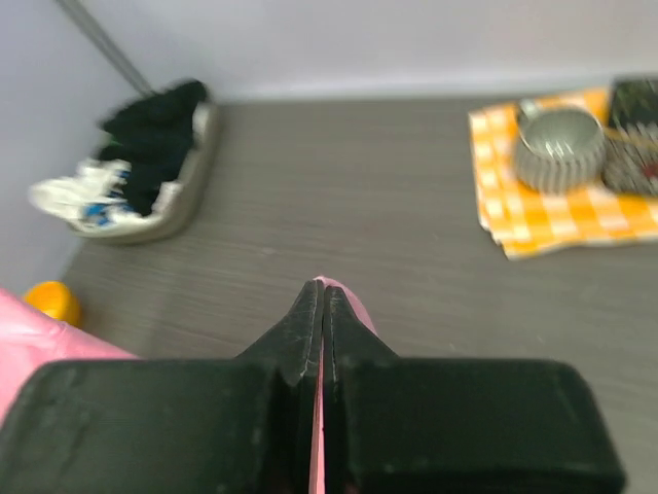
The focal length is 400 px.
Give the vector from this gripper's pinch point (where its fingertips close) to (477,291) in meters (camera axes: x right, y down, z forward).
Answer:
(0.183, 0.037, 0.342)

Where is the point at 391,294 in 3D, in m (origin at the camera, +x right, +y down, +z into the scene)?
(0.079, 0.063, 0.525)

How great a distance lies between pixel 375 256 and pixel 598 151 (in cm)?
29.2

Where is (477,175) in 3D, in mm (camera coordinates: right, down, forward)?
(206, -100, 564)

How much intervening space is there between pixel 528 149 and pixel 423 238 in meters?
0.168

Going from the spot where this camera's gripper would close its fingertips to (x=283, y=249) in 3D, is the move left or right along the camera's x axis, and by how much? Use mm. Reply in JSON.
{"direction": "left", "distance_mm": 70}

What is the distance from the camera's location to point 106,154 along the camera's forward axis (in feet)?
2.527

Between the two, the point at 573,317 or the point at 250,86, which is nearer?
the point at 573,317

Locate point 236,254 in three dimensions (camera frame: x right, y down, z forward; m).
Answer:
(-0.150, 0.013, 0.644)

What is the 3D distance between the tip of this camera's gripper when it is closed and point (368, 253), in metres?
0.422

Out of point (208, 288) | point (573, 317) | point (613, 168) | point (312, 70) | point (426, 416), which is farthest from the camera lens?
point (312, 70)

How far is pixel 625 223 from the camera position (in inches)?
17.99

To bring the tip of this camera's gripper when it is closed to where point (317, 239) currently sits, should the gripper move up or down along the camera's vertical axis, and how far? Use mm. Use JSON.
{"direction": "up", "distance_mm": 29}

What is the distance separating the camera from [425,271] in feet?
1.727

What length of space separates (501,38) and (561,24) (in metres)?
0.078

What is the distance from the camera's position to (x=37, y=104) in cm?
75.1

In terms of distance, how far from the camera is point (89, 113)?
33.05 inches

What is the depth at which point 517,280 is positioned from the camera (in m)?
0.482

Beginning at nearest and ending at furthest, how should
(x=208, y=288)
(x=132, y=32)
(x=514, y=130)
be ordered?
(x=514, y=130), (x=208, y=288), (x=132, y=32)

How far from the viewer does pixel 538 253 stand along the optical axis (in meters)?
0.489

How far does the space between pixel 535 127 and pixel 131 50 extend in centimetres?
81.4

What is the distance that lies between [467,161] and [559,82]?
0.636 feet

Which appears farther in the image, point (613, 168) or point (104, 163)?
point (104, 163)

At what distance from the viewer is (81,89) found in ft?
2.685

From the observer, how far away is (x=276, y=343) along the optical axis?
8.8cm

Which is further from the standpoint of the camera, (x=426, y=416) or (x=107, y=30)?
(x=107, y=30)

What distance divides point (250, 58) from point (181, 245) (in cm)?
38.3
